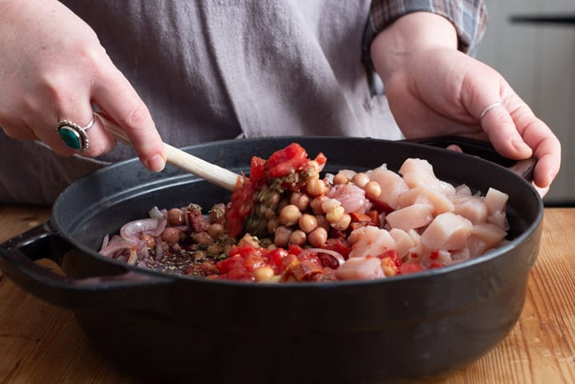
**Question:** How big is the pan interior along its longest side? [metres] No need to be exact. Tell me briefly.
**Answer:** It's about 0.31 metres long.

**Question:** Give the 3D distance separating the pan interior located at (343, 153) and the wooden spoon located at (181, 159). [metres] No need to be exact. Tell me briefly.
**Answer:** ~0.13 metres

**Question:** the turquoise ring located at (74, 134) how wide
[metres] No need to be exact. Tell me briefly.
**Answer:** I'd say 0.02 metres.

**Question:** Can you tell how far the turquoise ring located at (74, 134) is from the camera? [metres] No need to be exact. Tell me briefly.
**Answer:** It's roughly 0.66 metres from the lens.

